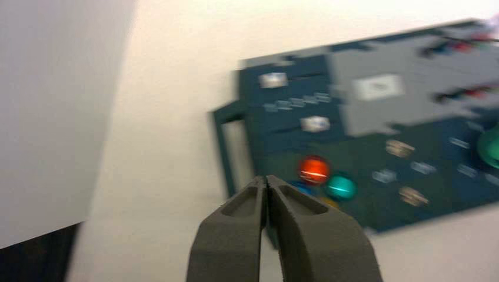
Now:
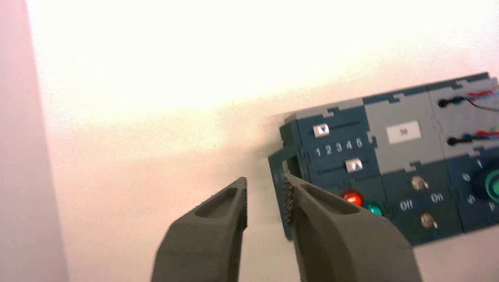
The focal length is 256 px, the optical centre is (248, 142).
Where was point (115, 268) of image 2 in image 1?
[161, 153]
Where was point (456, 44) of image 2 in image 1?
out of view
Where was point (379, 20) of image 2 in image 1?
out of view
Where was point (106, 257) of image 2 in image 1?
[156, 138]
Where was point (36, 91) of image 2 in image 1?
out of view
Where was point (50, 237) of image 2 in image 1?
[111, 89]
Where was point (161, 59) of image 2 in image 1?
out of view
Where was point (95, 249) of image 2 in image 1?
[147, 125]
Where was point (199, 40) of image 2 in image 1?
out of view
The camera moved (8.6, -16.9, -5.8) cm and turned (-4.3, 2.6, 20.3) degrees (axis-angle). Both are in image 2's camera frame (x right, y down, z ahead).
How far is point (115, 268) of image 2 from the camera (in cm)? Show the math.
Match in image 1: (161, 153)
Lens distortion: small
Without the rotation = (161, 153) rotated by (4.3, -2.6, -20.3) degrees = (155, 166)
Shift in y = 166 - 268 = -102 px
Pixels from centre = 166 - 142 = 24 px
Depth = (focal length × move down - pixels from centre × move ahead) / shift = (256 × (-16.9) - 24 × (-5.8)) / (-102) = (-4326.4 - (-139.2)) / (-102) = -4187.2 / (-102) = 41.1 cm
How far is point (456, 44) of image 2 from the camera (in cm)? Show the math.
Match in image 1: out of view, so can't triangulate
Depth ≈ 46.7 cm
